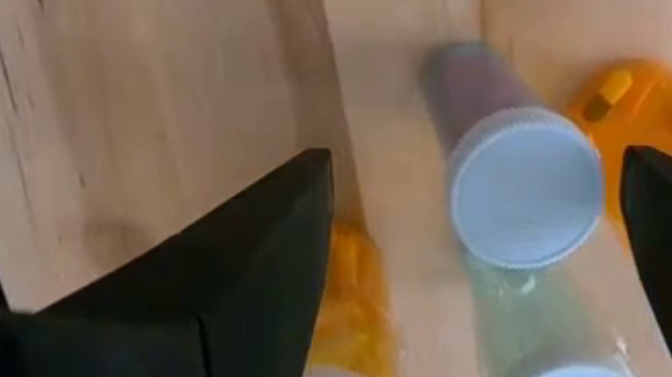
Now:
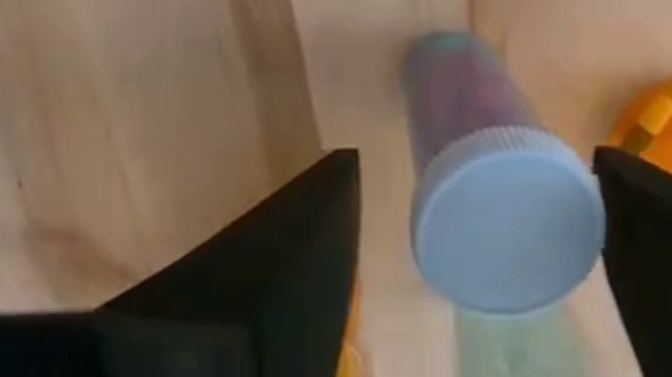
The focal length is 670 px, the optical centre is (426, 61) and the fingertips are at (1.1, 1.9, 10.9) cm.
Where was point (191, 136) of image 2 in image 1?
[234, 134]
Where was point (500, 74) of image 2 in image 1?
[510, 75]
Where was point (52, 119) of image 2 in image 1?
[112, 120]
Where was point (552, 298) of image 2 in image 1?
[562, 247]
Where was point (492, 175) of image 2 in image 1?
[509, 146]
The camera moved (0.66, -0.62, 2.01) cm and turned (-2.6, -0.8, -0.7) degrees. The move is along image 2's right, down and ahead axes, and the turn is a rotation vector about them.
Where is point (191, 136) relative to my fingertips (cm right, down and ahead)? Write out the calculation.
Match in image 1: (234, 134)
Lens distortion: small
Corrected for the turn = (234, 134) rotated by (2.6, 0.8, 0.7) degrees = (244, 101)
Shift in x = 244 - 191 = 53 px
Pixels from centre = 244 - 426 = -182 px
Depth = (focal length * move right - pixels from centre * move ahead) / shift = (670 * 0.66 - (-182) * 2.01) / 53 = (442.2 - (-365.82)) / 53 = 808.02 / 53 = 15.2 cm
Right of the camera = (x - centre x) * depth / focal length = (191 - 426) * 15.2 / 670 = -5.3 cm
Down from the camera = (y - centre y) * depth / focal length = (136 - 61) * 15.2 / 670 = 1.7 cm
From the fingertips = (right, down, depth) - fingertips = (-5.3, 1.7, 15.2) - (1.1, 1.9, 10.9) = (-6.4, -0.2, 4.3) cm
Between the fingers? no
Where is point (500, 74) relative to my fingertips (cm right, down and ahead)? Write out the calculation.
Match in image 1: (510, 75)
Lens distortion: small
Corrected for the turn = (510, 75) rotated by (2.6, 0.8, 0.7) degrees = (520, 46)
Shift in y = 46 - 74 = -28 px
Pixels from centre = 46 - 61 = -15 px
Depth = (focal length * move down - pixels from centre * move ahead) / shift = (670 * (-0.62) - (-15) * 2.01) / (-28) = (-415.4 - (-30.15)) / (-28) = -385.25 / (-28) = 13.8 cm
Right of the camera = (x - centre x) * depth / focal length = (500 - 426) * 13.8 / 670 = 1.5 cm
Down from the camera = (y - centre y) * depth / focal length = (74 - 61) * 13.8 / 670 = 0.3 cm
From the fingertips = (right, down, depth) - fingertips = (1.5, 0.3, 13.8) - (1.1, 1.9, 10.9) = (0.4, -1.6, 2.9) cm
Between the fingers? no
